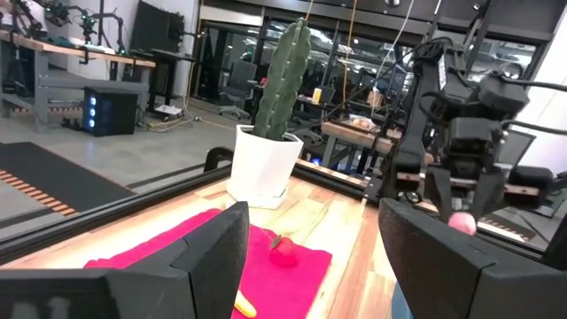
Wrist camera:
1. Should the gripper move to the right or to the left in order to line up with the red strawberry at (x=284, y=258)? Answer in JSON.
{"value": "left"}
2. If you compare how far the white pot at (x=264, y=159) and the red cloth at (x=278, y=288) are from the gripper's fingertips, which one is farther? Answer in JSON.
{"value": "white pot"}
3. The white pot at (x=264, y=159) stays where it is. Does the red strawberry at (x=284, y=258) need to move up or down in the image to get there? Answer in JSON.
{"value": "up"}
